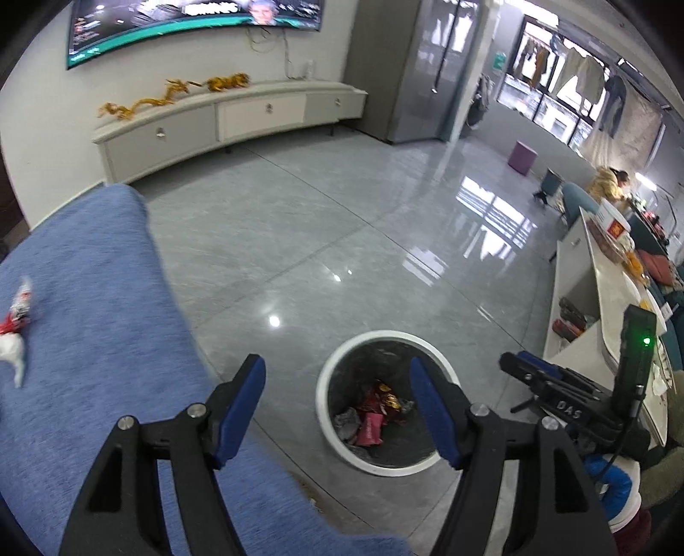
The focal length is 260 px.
(1) Can you tell if pixel <393, 139> is more than 50 in away from the camera?
Solution: Yes
(2) Can you tell if pixel <548, 303> is more than 20 in away from the camera?
Solution: Yes
(3) Can you tell if pixel <406, 225> is more than 70 in away from the camera?
Solution: No
(4) Can you tell if pixel <550, 245> is more than 40 in away from the camera?
Solution: Yes
(5) Can you tell if pixel <204, 282> is more than 60 in away from the camera?
Solution: No
